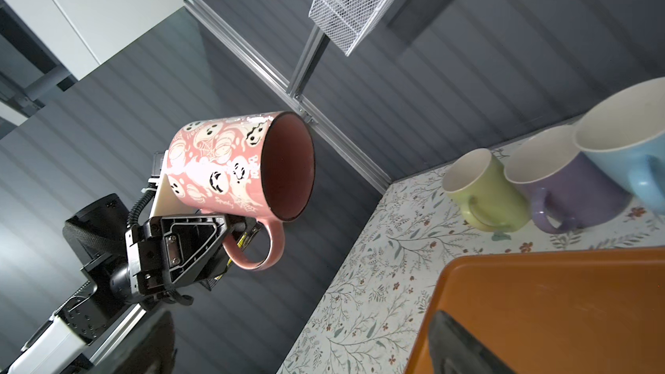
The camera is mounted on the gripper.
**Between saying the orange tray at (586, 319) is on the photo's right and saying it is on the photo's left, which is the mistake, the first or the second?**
the second

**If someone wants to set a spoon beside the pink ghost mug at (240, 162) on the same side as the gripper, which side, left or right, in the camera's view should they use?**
right

